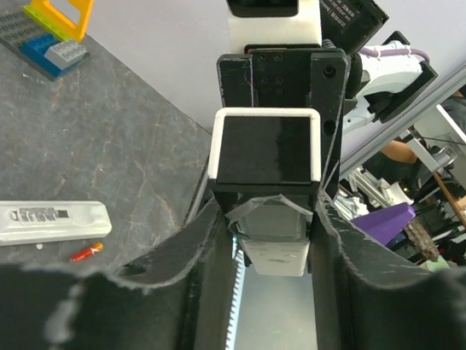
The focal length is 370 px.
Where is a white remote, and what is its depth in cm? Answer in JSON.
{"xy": [23, 221], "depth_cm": 38.8}
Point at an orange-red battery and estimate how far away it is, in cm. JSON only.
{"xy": [96, 247], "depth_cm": 44.7}
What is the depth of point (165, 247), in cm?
8.6
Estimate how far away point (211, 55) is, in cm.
82.1
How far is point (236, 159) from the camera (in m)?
0.099
